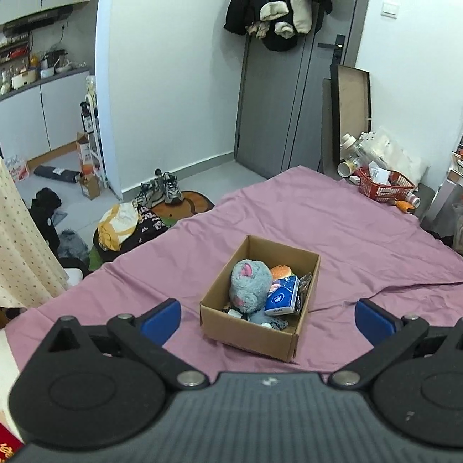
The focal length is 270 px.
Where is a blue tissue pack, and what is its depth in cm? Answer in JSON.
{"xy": [282, 296], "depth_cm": 43.3}
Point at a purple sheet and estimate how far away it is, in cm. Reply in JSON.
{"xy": [361, 246], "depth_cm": 65.2}
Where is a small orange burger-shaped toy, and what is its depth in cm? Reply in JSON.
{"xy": [280, 271], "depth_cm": 50.0}
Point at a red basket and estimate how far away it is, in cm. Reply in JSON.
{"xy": [386, 189], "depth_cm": 84.2}
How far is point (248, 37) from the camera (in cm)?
133.0
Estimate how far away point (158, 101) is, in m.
1.208
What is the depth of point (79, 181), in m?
1.349
